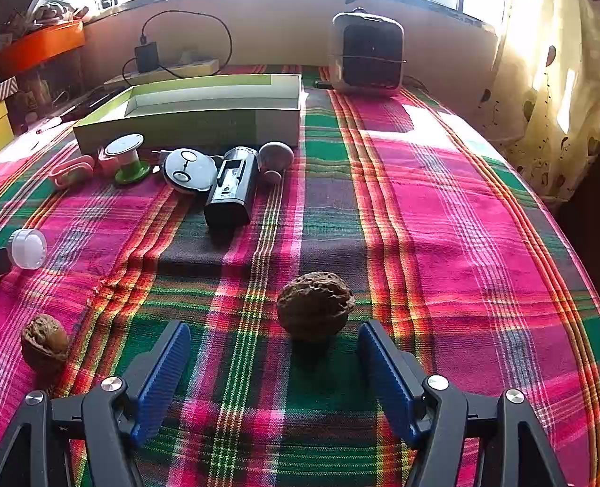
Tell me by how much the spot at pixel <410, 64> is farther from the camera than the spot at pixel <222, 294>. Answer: 422 mm.
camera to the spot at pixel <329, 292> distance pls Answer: 110 mm.
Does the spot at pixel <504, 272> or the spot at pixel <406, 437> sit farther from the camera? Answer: The spot at pixel <504, 272>.
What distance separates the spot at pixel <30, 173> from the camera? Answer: 230 mm.
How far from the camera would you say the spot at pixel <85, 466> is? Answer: 66 mm.
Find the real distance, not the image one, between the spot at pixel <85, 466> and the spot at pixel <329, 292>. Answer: 128 mm.
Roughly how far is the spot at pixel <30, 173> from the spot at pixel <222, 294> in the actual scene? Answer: 321 mm.
